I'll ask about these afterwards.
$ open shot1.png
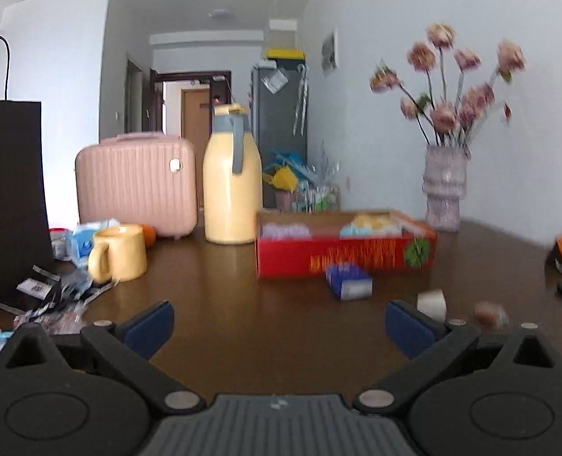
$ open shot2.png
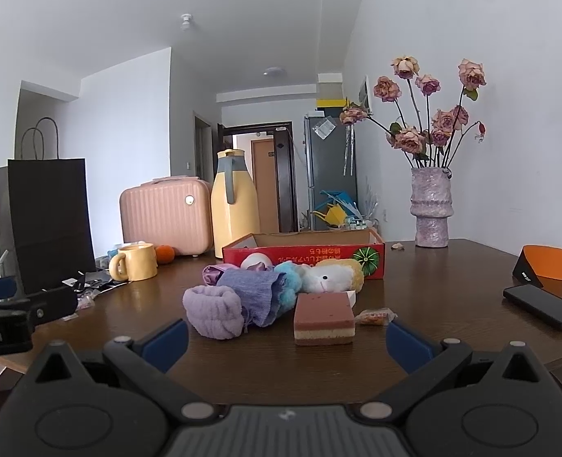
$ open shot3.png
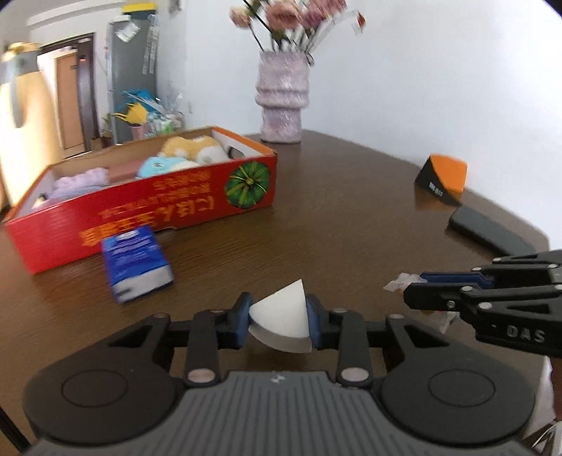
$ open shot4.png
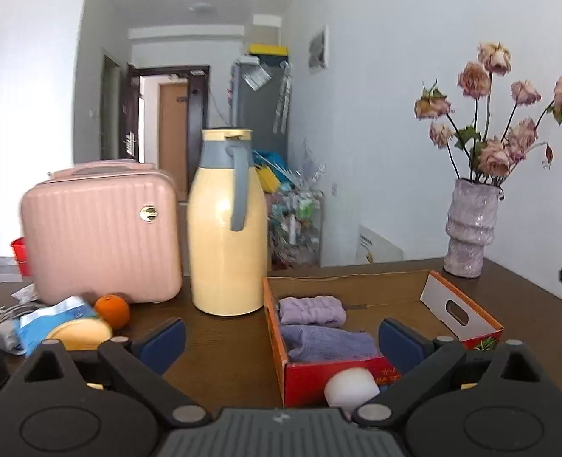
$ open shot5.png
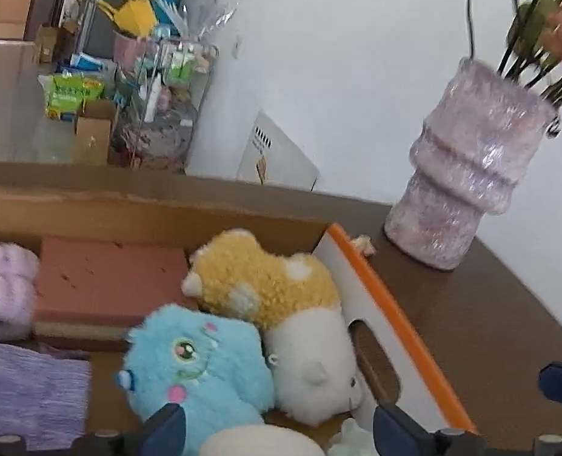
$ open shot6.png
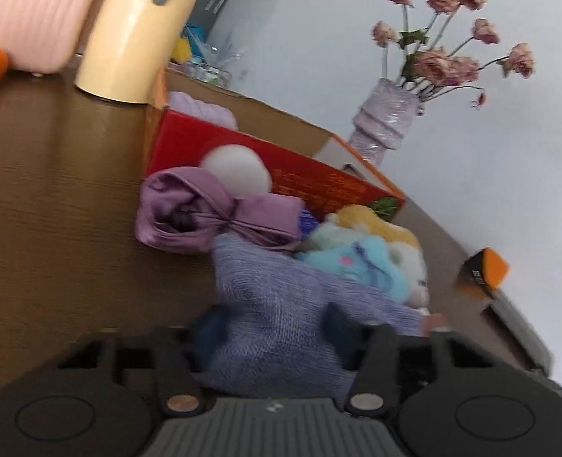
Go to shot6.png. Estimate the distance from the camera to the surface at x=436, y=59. 0.486 m
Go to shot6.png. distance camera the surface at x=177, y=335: 0.091 m
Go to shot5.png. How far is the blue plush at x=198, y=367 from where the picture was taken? 0.215 m
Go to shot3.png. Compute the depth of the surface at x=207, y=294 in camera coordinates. 0.208 m
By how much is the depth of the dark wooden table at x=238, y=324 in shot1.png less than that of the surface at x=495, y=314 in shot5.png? 0.079 m
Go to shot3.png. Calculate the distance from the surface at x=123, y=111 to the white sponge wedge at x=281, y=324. 2.994 m
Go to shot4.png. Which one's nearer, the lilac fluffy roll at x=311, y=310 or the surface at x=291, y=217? the lilac fluffy roll at x=311, y=310
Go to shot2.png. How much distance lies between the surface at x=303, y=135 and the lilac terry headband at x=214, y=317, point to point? 4.979 m
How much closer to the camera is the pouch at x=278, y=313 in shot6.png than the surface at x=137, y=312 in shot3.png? 0.045 m
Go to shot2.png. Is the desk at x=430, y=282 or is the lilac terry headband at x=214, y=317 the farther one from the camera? the desk
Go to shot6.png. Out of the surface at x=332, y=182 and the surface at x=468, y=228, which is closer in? the surface at x=332, y=182
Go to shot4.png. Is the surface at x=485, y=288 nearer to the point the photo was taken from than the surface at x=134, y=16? yes
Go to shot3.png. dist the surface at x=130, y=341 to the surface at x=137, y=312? 0.132 m
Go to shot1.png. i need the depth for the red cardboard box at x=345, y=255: 0.553 m
